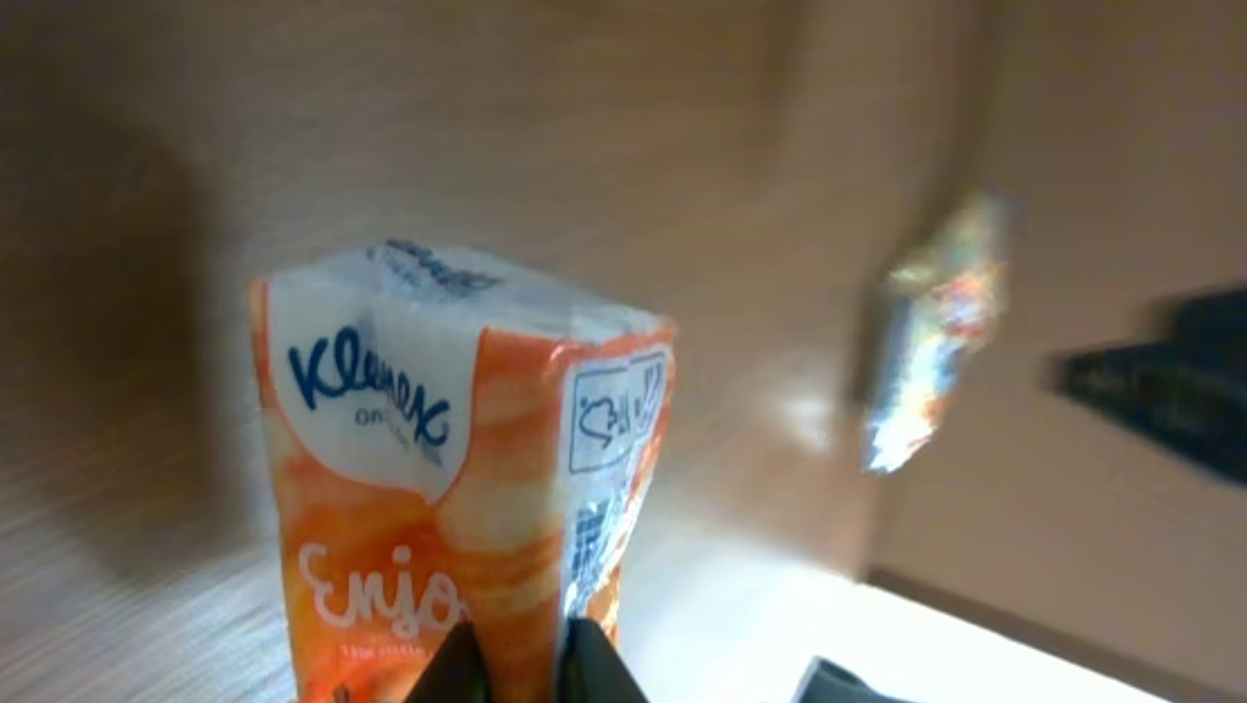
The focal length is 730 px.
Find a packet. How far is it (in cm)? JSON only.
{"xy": [946, 282], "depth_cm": 49.0}
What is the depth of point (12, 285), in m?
0.09
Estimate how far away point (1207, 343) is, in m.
0.21
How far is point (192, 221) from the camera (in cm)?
10.8
